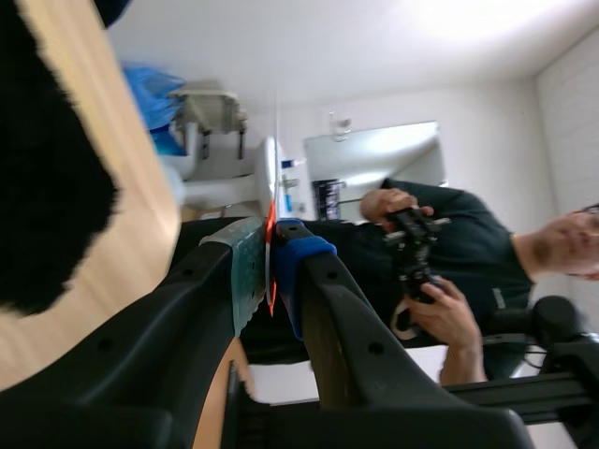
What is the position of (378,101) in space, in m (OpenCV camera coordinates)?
(0.506, -0.835, 2.517)

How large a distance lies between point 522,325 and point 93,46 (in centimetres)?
88.6

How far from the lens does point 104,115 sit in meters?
0.378

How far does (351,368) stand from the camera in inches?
2.45

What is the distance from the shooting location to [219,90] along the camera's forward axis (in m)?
2.113

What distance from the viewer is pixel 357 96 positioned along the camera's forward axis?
2433 millimetres

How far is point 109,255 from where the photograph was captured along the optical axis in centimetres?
35.7

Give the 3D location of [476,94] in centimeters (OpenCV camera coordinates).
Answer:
(116.3, -87.1, 245.8)

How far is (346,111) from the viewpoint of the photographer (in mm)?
2545

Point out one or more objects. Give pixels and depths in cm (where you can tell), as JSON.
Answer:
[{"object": "person", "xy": [440, 271]}, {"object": "fur", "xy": [47, 179], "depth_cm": 12.5}, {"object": "thin pale plastic strip", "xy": [269, 259]}]

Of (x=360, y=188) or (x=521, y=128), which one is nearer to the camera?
(x=521, y=128)

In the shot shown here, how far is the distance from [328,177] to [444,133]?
0.947 meters

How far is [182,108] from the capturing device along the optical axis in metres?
2.077

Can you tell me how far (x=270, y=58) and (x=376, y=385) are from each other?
199.7 centimetres

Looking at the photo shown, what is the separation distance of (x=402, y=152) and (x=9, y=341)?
2.843 metres

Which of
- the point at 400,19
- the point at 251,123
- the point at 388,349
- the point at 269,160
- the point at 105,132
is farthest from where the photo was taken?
the point at 251,123

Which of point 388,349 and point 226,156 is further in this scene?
point 226,156

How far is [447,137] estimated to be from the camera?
98.59 inches
